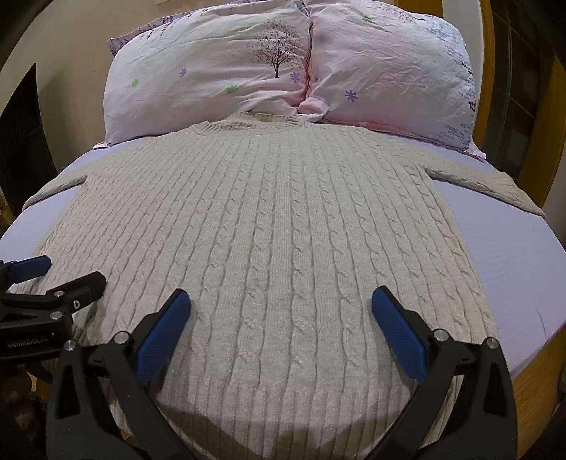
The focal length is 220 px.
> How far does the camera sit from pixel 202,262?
About 129 millimetres
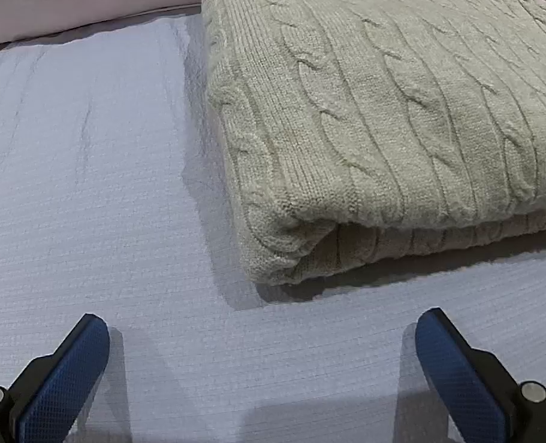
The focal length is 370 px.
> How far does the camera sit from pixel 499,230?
About 113 millimetres
